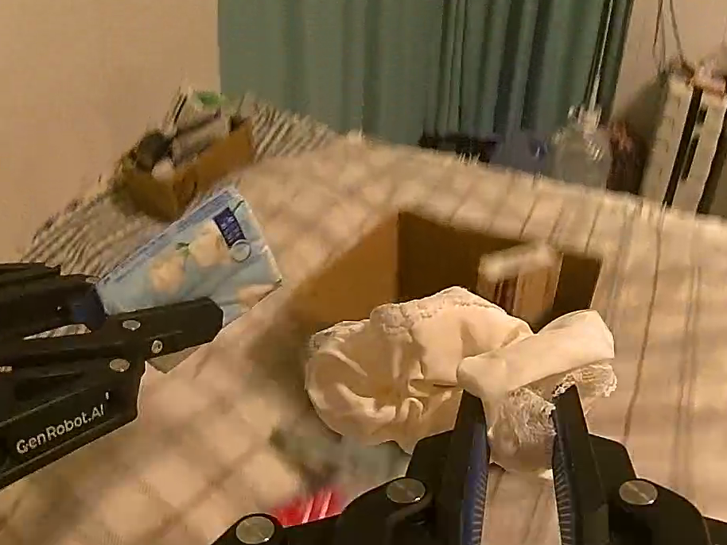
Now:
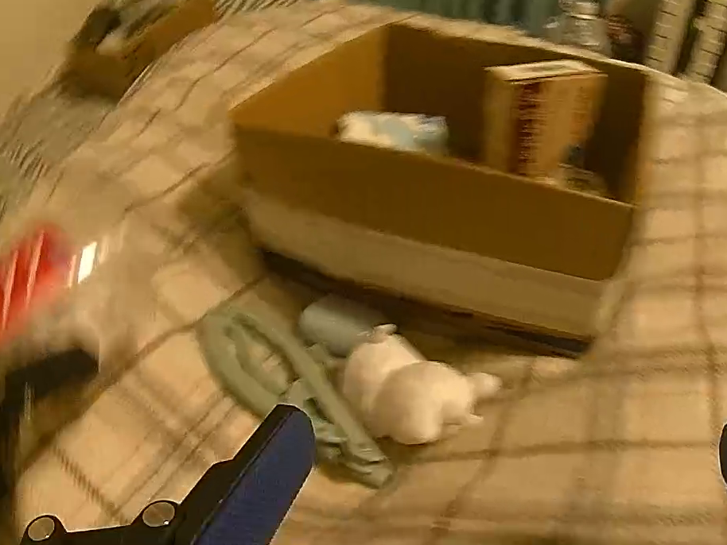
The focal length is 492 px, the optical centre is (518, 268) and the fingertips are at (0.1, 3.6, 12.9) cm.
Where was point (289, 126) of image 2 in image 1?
[327, 310]
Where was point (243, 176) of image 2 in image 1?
[295, 330]
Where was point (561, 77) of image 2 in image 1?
[530, 270]
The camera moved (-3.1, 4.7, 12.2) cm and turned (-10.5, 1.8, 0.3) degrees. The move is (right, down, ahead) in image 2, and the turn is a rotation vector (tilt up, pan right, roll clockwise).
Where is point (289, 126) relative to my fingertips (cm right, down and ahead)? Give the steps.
In image 1: (327, 310)
Lens distortion: too large to triangulate
Depth by eye ≈ 27.8 cm
Right of the camera ≈ -14.5 cm
Down from the camera ≈ -9.0 cm
From the fingertips = (right, down, depth) - fingertips = (-14.5, -9.0, 27.8) - (0.1, 3.6, 12.9) = (-14.6, -12.6, 14.9) cm
If I closed now, would that point be between the fingertips? no
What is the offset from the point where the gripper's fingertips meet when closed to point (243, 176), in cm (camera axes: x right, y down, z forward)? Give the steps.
In image 1: (295, 330)
Lens distortion: too large to triangulate
Depth by eye ≈ 23.8 cm
Right of the camera ≈ -15.2 cm
Down from the camera ≈ -5.1 cm
From the fingertips = (right, down, depth) - fingertips = (-15.2, -5.1, 23.8) - (0.1, 3.6, 12.9) = (-15.3, -8.7, 10.9) cm
If I closed now, would that point be between the fingertips? no
